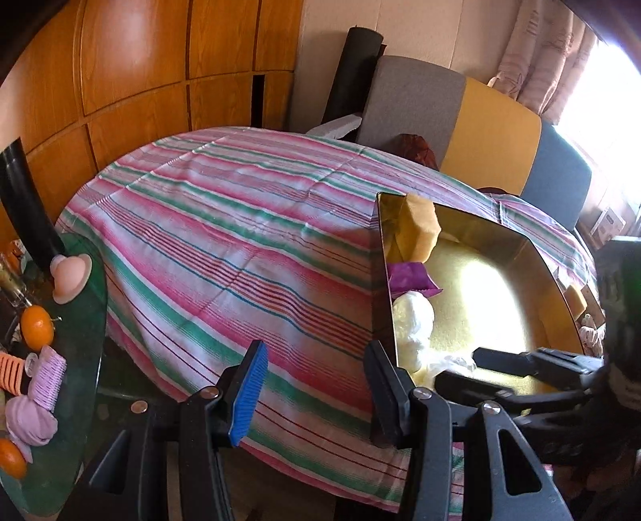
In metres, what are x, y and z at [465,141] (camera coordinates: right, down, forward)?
(0.607, -0.559, 0.743)

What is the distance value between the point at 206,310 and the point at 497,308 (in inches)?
13.35

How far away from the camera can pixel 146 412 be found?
6.0cm

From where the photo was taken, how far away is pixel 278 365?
0.188m

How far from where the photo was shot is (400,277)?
0.714 feet

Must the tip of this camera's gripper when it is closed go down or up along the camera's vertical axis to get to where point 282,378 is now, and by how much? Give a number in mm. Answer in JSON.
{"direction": "down", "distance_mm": 44}

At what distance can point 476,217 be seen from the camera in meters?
0.293

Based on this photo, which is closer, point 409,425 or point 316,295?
point 409,425

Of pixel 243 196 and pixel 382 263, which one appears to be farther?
pixel 243 196

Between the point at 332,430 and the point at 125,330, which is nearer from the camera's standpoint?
the point at 332,430

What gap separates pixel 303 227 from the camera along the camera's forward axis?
0.306m

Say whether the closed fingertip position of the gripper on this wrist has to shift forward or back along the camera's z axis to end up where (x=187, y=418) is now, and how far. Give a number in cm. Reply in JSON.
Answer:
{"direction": "back", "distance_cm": 7.1}

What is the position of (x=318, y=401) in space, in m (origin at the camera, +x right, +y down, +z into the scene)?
(0.003, 0.094, 0.173)

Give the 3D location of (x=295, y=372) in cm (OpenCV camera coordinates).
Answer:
(-1.6, 7.4, 18.7)

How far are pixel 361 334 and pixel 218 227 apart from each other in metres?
0.216

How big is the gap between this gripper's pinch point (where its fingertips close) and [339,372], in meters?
0.075

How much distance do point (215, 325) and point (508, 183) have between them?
113.5 centimetres

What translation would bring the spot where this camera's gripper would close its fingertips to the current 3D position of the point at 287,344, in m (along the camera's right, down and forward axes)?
(-0.023, 0.020, 0.071)

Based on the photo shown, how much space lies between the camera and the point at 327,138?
540mm

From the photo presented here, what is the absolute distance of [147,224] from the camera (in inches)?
11.22

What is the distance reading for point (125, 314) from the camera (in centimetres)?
20.0

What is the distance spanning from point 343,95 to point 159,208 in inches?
39.80

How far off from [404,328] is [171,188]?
40.8 cm

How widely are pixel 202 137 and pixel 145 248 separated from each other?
1.471 ft

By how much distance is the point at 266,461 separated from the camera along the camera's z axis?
0.144 m

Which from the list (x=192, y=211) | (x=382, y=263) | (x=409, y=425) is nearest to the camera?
(x=409, y=425)

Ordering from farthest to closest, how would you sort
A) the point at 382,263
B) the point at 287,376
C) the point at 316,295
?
the point at 316,295 > the point at 382,263 > the point at 287,376
